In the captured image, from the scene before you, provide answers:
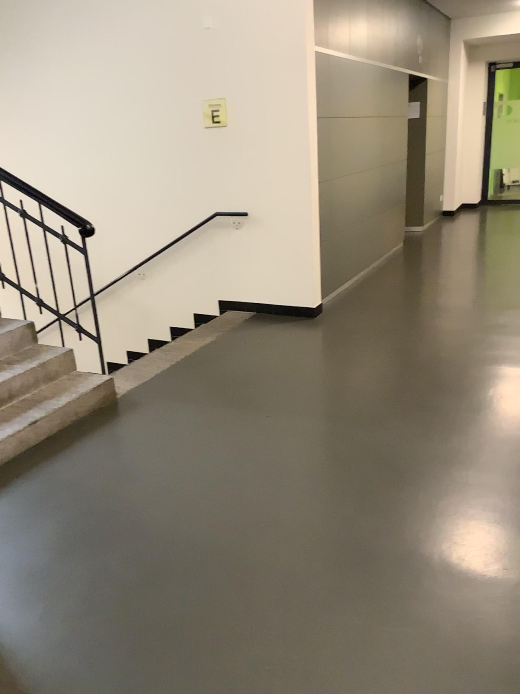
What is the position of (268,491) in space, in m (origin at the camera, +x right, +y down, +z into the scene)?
(0.04, 0.67, 2.54)

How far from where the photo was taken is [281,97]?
445 centimetres

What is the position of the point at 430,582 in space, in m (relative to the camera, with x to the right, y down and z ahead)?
(0.58, 0.83, 1.96)

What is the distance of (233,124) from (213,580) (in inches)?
147

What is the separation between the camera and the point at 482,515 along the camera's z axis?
2283 mm

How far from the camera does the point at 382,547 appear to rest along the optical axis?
2.14 meters

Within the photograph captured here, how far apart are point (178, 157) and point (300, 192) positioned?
1149mm

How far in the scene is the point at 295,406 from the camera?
332cm

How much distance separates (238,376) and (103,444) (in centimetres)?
108

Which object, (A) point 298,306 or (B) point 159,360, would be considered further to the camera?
(A) point 298,306

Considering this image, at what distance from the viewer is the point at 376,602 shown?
1891mm

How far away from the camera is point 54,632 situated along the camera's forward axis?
6.06 feet

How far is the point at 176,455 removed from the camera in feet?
9.39

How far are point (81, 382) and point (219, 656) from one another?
2098 mm

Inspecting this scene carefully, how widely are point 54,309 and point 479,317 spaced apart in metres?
3.18

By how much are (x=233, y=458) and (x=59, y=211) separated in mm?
1777

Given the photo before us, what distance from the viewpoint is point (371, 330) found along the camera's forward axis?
4.48 meters

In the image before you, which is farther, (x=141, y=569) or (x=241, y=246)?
(x=241, y=246)

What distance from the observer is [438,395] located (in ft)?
10.9

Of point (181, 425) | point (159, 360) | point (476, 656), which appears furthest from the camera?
point (159, 360)

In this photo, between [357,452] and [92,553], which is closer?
[92,553]

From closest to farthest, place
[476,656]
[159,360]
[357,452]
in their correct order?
[476,656] → [357,452] → [159,360]

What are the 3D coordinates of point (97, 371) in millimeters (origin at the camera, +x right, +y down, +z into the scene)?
(-1039, 206, 3703)
